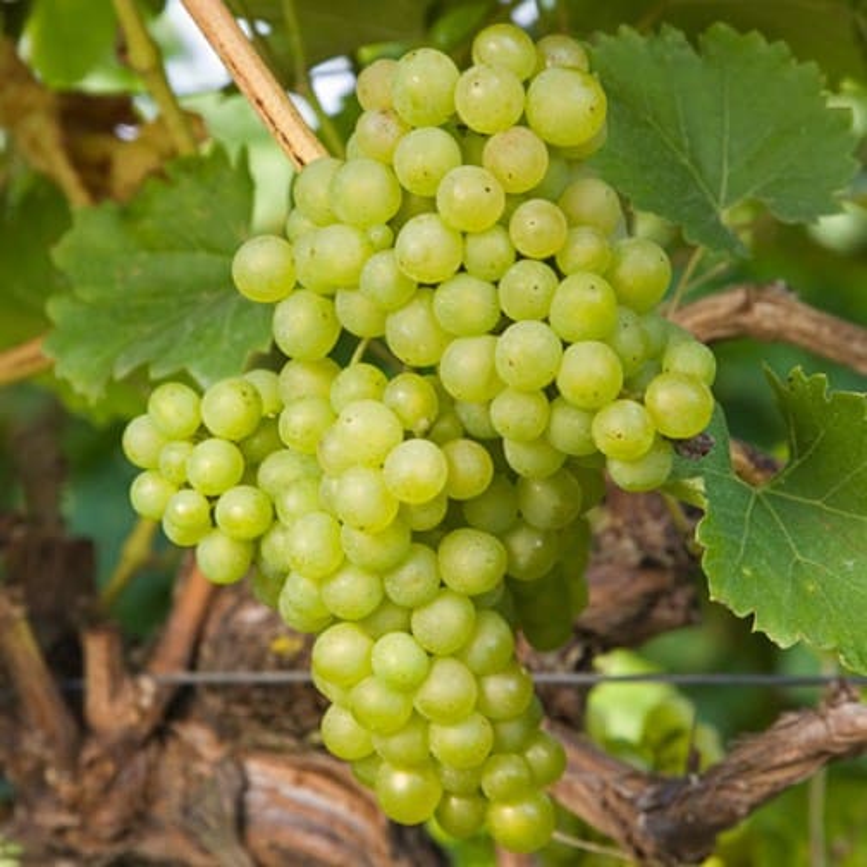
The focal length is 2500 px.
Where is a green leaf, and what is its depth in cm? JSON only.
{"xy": [721, 131], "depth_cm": 66.4}
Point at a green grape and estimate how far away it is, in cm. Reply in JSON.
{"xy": [425, 86], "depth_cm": 53.2}
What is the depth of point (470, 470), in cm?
53.7
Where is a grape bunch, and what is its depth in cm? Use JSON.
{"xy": [434, 424], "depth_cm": 54.3}
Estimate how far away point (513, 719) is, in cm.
56.8
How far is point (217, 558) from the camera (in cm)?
57.0
